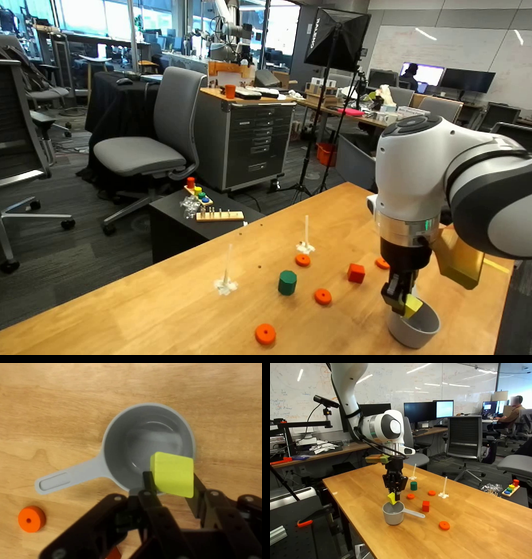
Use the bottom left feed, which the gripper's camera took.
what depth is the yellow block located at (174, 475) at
15.5 centimetres.
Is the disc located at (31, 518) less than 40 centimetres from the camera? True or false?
True.
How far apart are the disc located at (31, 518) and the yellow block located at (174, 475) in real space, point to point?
21.5 centimetres.
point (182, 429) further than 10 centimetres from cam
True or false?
True.
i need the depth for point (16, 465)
28.0 centimetres.
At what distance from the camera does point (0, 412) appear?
27.7 centimetres.
